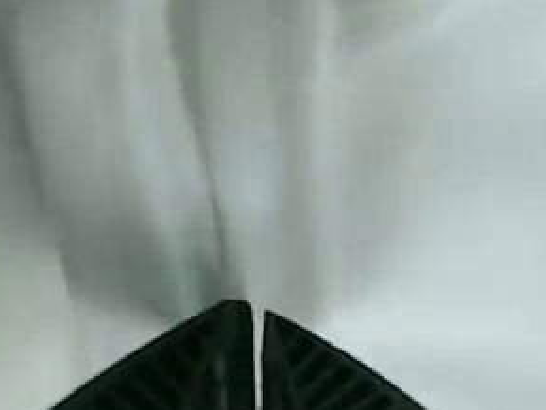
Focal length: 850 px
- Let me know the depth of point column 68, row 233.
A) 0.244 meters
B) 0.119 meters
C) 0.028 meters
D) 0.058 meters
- B)
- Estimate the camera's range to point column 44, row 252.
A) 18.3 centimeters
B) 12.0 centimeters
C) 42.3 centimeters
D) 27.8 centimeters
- B)
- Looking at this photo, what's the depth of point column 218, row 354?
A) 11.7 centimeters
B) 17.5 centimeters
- A)
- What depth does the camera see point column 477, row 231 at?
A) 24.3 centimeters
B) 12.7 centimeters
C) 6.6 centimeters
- B)
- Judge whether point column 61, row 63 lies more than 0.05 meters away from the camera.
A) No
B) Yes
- B)
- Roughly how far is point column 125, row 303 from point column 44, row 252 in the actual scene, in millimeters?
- 13 millimeters
